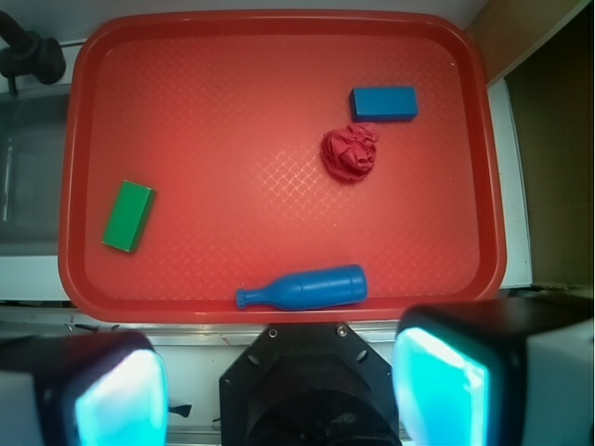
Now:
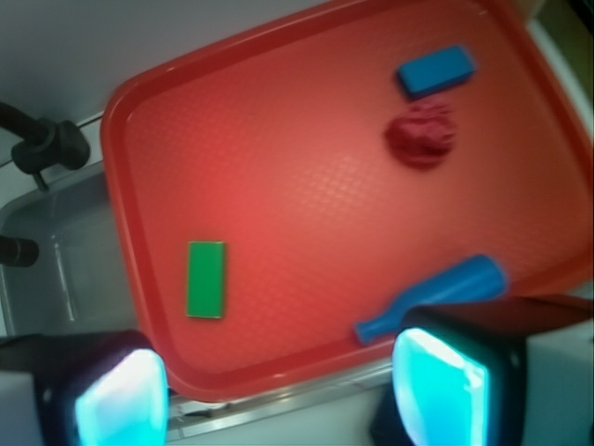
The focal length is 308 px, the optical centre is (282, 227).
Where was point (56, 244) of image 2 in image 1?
[10, 148]
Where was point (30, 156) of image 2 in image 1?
[10, 62]
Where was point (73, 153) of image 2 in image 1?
[48, 69]
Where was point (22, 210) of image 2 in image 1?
out of view
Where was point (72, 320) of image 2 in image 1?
[4, 220]
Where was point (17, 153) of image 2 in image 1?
[1, 57]
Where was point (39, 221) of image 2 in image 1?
[1, 121]
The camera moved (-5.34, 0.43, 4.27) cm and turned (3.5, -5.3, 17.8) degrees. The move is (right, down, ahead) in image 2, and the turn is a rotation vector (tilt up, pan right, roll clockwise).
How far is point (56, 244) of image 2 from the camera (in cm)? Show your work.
Same point in image 1: (10, 148)
Lens distortion: too large to triangulate
Depth ≈ 32.1 cm
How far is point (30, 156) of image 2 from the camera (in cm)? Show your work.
Same point in image 1: (10, 62)
Lens distortion: too large to triangulate
Depth ≈ 30.0 cm
